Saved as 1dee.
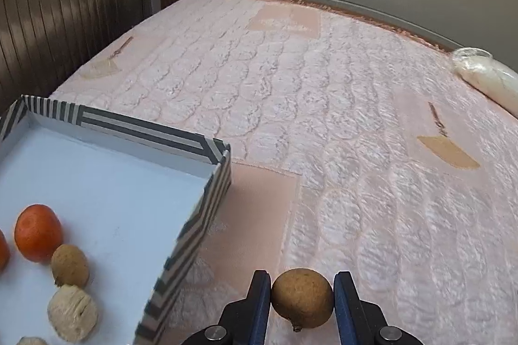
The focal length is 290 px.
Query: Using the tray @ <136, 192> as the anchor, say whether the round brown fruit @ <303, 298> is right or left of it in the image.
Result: right
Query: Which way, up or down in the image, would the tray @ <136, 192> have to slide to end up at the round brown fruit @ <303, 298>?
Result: down
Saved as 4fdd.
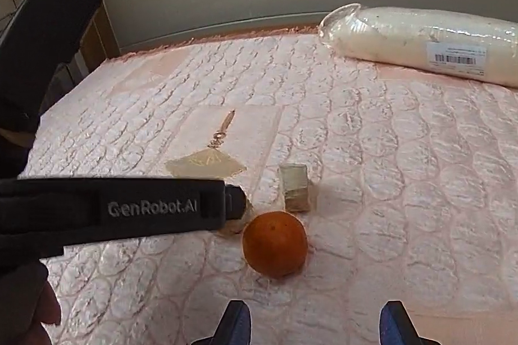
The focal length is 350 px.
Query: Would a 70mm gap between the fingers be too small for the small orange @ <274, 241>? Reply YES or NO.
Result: NO
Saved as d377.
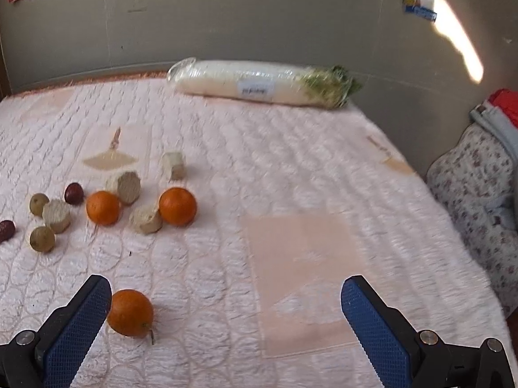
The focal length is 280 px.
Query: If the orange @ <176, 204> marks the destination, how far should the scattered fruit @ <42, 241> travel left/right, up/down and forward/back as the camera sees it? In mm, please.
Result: 120 to the right, then 32 up, then 29 forward
